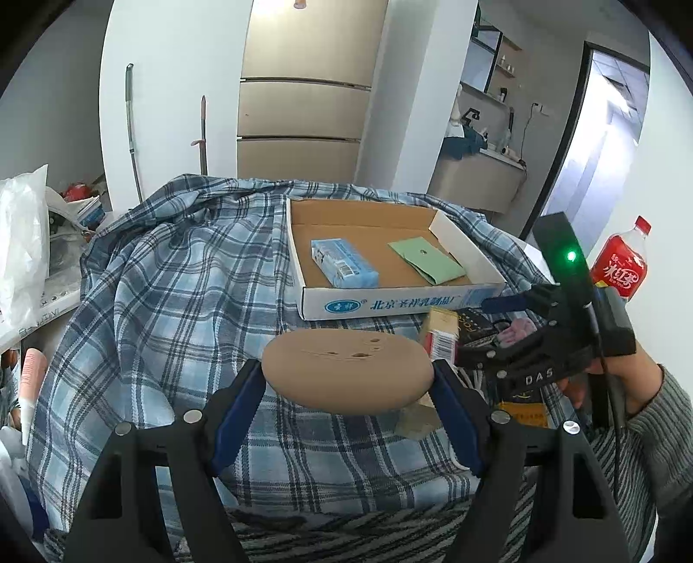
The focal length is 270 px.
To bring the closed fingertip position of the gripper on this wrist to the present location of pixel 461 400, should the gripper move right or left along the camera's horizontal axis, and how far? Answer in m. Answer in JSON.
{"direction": "right", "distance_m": 0.041}

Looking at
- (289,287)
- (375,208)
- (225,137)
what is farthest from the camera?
(225,137)

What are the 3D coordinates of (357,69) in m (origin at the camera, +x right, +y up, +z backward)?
(0.043, 0.883, -0.777)

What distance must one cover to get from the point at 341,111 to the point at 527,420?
1127mm

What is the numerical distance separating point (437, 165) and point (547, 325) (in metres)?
1.456

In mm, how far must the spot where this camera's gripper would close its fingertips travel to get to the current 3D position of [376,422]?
81

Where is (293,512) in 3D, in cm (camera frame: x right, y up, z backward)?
(-3.2, -13.1, -11.6)

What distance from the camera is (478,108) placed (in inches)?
56.71

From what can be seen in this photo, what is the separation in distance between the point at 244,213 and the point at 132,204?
157.0cm

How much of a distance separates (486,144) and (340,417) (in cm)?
170.9

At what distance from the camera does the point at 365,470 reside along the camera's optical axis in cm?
14.4

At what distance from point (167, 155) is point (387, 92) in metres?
1.316

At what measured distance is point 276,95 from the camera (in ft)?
2.545

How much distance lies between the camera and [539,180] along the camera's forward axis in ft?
4.861

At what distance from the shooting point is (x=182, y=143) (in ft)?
3.712

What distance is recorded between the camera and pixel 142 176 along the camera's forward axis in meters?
1.144

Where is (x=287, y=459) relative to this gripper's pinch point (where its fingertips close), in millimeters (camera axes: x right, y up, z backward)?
(-38, -73, -13)

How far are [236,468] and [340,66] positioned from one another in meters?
1.165

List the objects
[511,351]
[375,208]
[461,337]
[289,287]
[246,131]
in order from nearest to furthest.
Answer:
[511,351] < [461,337] < [289,287] < [375,208] < [246,131]

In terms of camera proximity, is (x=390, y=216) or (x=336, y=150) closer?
(x=390, y=216)

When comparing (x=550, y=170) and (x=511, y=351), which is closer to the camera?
(x=511, y=351)

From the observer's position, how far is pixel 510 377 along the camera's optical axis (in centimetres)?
15.7

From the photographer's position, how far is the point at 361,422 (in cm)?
17.7

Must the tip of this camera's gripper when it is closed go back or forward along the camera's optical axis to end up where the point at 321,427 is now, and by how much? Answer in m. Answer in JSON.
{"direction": "forward", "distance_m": 0.037}

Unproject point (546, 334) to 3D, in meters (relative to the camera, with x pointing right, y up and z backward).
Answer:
(0.150, -0.032, -0.157)

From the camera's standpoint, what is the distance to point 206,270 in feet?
0.828

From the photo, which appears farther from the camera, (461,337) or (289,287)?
(289,287)
